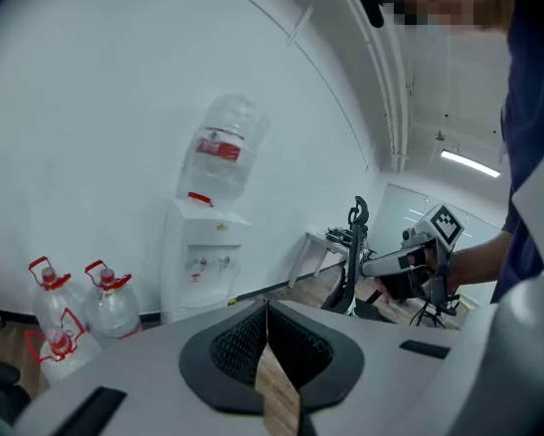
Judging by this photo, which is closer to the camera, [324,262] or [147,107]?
[147,107]

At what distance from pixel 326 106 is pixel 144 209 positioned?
1674 millimetres

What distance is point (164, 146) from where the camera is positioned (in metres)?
0.55

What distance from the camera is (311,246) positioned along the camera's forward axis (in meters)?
1.84

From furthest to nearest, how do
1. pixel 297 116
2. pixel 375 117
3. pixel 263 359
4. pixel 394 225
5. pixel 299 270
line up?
pixel 394 225 > pixel 375 117 > pixel 299 270 > pixel 297 116 > pixel 263 359

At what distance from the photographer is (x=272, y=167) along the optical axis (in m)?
1.03

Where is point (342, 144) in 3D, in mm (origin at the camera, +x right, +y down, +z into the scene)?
(873, -911, 1676)

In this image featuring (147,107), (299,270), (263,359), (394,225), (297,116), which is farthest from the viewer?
(394,225)

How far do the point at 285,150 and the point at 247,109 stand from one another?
617 mm

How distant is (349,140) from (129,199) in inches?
90.63

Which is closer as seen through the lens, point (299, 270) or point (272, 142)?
point (272, 142)

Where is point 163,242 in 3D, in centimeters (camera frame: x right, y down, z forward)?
(-54.7, 11.8, 64.9)

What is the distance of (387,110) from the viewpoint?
166.1cm

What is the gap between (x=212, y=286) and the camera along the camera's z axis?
2.093ft

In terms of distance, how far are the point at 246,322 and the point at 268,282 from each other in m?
1.53

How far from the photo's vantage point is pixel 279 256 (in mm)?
1466

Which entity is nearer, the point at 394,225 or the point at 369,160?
the point at 369,160

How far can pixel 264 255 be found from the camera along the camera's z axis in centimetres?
128.2

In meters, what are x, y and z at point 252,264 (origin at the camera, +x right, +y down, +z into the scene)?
(-0.166, 0.389, 1.212)

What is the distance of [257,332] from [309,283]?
7.490 feet

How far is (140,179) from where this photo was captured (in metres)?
0.52

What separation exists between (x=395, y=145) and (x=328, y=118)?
2229mm

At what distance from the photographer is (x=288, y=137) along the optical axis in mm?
1049
